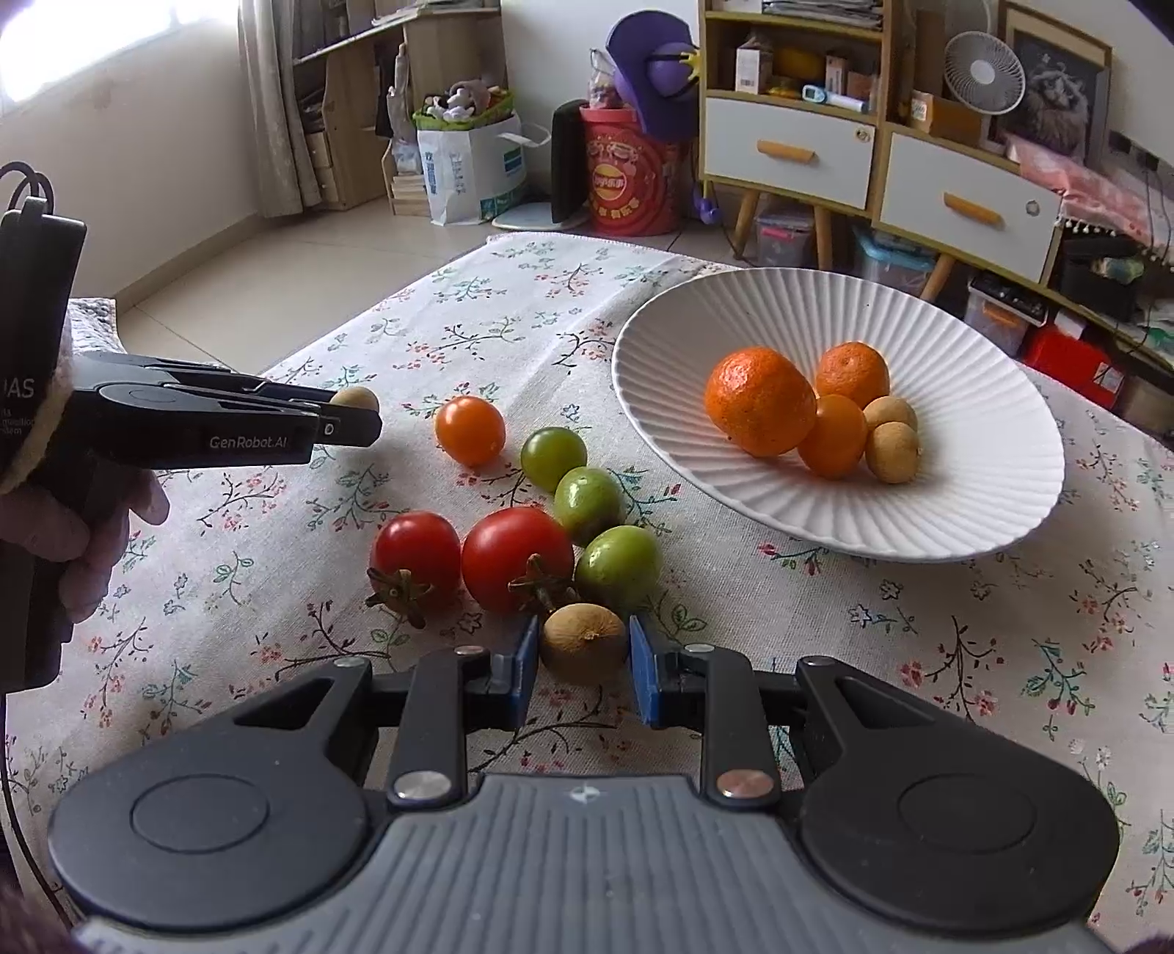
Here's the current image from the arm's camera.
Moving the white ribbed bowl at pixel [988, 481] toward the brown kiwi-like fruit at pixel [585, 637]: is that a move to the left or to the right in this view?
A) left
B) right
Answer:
A)
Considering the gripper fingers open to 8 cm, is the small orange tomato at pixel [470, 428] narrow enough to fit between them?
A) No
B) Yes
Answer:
B)
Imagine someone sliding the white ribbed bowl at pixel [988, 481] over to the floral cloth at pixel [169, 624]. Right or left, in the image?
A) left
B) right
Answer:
A)
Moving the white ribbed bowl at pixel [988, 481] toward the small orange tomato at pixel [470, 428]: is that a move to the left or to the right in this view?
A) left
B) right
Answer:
A)
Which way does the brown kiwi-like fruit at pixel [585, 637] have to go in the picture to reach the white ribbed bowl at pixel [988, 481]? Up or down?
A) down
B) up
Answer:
B)
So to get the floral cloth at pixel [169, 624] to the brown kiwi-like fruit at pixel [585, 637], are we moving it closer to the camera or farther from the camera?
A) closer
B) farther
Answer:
A)
